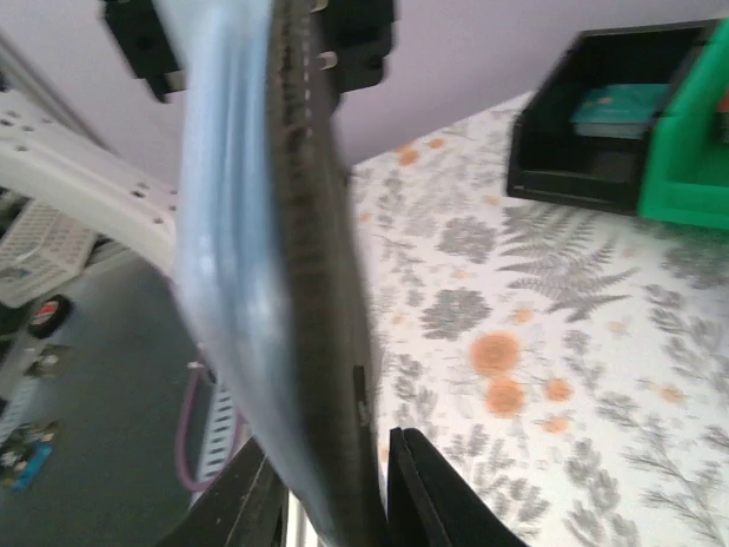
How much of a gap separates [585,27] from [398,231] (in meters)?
0.34

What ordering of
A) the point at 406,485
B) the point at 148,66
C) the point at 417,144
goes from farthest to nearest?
the point at 417,144
the point at 148,66
the point at 406,485

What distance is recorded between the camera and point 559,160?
518mm

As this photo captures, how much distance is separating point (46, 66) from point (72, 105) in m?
0.06

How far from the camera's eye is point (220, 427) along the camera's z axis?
1.594ft

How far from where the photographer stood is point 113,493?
1.606 feet

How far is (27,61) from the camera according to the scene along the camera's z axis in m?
0.61

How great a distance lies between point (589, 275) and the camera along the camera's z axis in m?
0.43

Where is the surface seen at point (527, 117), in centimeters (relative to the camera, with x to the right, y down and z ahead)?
(14.7, -14.2, 47.1)

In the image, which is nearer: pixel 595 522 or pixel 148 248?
pixel 595 522

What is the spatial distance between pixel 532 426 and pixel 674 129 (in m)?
0.24

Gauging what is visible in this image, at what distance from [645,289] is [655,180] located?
3.25 inches

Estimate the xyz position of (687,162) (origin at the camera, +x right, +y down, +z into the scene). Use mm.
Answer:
(260, -90, 422)

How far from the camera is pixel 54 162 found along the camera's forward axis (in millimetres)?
359

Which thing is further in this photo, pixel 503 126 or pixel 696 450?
pixel 503 126

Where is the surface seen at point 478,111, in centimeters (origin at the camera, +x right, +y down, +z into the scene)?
(15.2, -21.8, 69.0)

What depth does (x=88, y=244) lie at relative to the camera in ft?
2.87

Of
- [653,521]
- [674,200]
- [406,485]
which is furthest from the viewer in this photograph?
[674,200]

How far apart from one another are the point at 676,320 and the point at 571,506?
0.505ft

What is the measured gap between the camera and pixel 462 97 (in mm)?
675

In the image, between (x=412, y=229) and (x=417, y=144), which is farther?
(x=417, y=144)

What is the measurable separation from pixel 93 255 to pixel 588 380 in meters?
0.82

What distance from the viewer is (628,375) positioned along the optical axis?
1.188 ft
